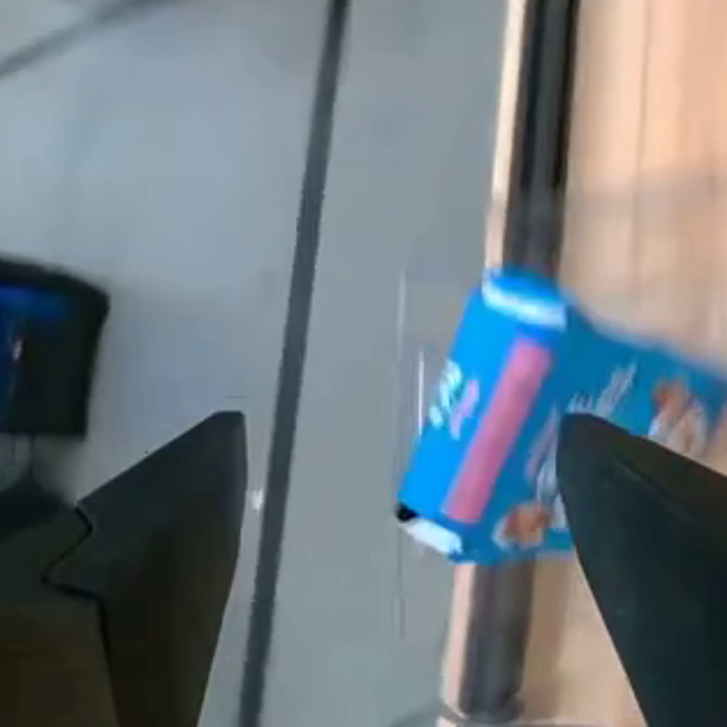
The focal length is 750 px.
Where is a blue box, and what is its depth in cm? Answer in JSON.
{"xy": [542, 364], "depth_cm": 20.4}
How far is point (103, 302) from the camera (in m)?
2.253
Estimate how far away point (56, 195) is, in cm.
259.4
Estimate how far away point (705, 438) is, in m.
0.282
